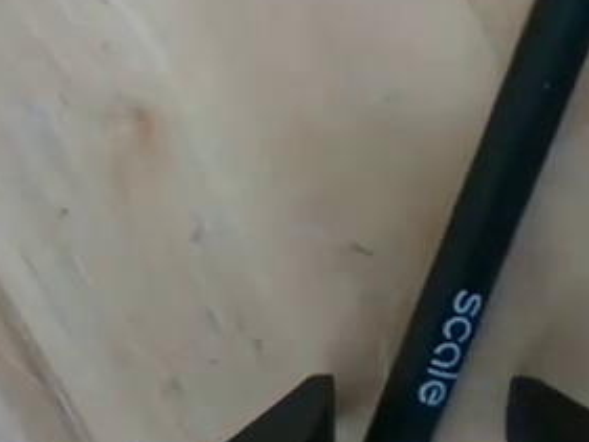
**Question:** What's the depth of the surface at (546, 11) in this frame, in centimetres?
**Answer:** approximately 10.7 cm

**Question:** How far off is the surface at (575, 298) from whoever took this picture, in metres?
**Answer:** approximately 0.115 m

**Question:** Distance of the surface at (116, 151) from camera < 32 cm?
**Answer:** yes

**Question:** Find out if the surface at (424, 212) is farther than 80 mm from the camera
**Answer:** yes

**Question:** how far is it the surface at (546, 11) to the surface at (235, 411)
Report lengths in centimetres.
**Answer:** approximately 8.7 cm

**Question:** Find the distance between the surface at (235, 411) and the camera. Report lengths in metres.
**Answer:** approximately 0.126 m

